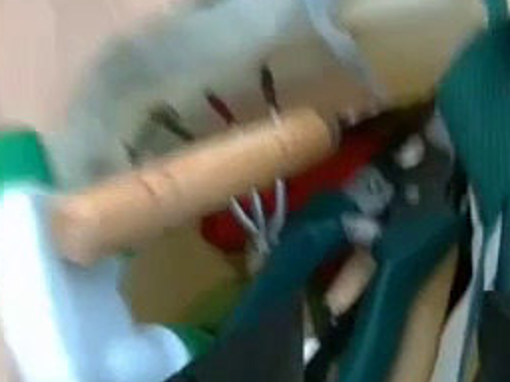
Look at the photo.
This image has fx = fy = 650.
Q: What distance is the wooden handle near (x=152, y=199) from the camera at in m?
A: roughly 0.154 m
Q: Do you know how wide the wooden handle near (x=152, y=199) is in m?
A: roughly 0.016 m
